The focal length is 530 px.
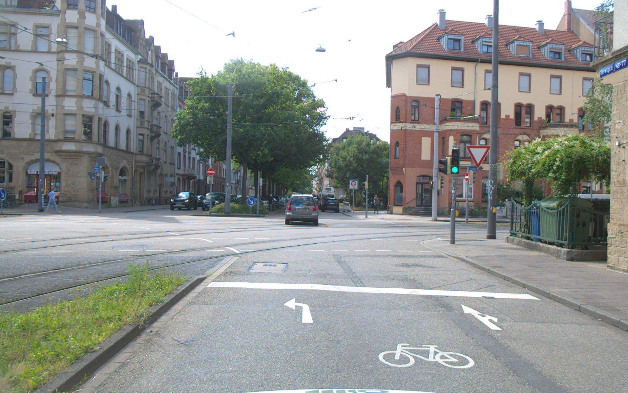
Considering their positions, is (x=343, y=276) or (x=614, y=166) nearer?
(x=343, y=276)

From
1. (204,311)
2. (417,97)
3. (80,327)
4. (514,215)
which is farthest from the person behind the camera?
(417,97)

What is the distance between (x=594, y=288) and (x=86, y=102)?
44275 millimetres

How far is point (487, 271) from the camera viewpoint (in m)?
11.9

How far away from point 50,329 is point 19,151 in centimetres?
4530

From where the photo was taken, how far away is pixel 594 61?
40.7ft

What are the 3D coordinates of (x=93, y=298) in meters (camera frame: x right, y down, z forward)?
(-2.87, 1.28, 6.73)

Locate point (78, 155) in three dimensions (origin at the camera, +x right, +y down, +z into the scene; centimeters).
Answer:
(-2030, -302, 4455)

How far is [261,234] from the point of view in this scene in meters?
19.6

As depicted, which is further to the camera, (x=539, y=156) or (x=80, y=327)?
(x=539, y=156)

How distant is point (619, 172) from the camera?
11477 mm

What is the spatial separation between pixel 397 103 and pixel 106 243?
3860 centimetres

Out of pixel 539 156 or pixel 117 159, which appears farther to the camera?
pixel 117 159

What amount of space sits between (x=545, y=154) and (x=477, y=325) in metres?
9.70

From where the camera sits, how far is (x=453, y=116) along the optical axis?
4924 centimetres

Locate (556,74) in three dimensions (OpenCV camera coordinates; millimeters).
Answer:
(23788, -11309, 52853)

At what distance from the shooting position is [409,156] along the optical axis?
49757 mm

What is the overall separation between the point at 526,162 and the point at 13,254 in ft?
45.5

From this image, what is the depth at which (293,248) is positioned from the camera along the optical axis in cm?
1505

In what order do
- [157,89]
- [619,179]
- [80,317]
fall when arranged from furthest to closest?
[157,89], [619,179], [80,317]

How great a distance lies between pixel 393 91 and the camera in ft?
166

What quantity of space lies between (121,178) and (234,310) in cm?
5069

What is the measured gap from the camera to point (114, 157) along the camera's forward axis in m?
51.1
